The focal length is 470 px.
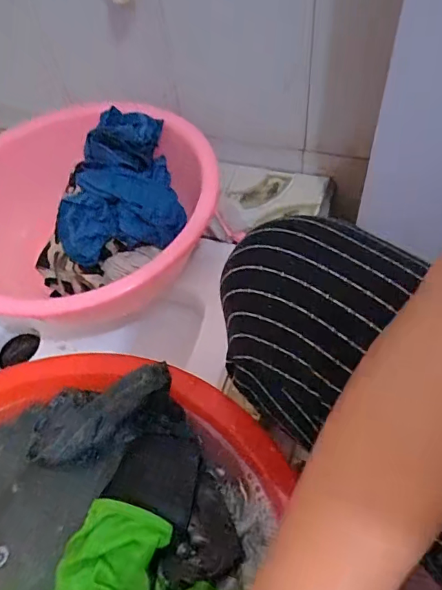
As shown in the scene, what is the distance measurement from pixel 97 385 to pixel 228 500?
163 millimetres

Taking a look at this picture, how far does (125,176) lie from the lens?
0.604 m

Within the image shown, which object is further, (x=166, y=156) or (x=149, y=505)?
(x=166, y=156)

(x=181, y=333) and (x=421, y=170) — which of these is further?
(x=181, y=333)

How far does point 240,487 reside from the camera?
400 mm

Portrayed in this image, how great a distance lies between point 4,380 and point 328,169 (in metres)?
0.557

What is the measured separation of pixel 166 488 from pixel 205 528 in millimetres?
46

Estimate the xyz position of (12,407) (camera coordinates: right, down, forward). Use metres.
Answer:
(-0.201, 0.108, 0.453)

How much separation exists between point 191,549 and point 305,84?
0.553 m

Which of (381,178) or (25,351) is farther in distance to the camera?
(25,351)

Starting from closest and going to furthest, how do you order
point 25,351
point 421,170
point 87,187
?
point 421,170 → point 87,187 → point 25,351

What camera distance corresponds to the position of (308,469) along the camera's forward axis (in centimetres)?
22.8

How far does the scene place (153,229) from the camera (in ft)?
2.050

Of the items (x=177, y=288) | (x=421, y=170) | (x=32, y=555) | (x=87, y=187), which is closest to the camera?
(x=32, y=555)

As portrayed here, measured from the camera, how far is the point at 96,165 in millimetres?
616

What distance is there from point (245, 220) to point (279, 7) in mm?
269

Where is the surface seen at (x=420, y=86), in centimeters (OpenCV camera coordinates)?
(13.2, -13.8, 31.1)

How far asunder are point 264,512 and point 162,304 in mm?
361

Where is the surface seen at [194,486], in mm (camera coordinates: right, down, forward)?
(-23, 163, 402)

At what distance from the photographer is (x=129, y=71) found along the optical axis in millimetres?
696

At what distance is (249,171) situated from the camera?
79.1cm

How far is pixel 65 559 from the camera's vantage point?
36.8cm

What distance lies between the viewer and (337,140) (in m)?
0.708
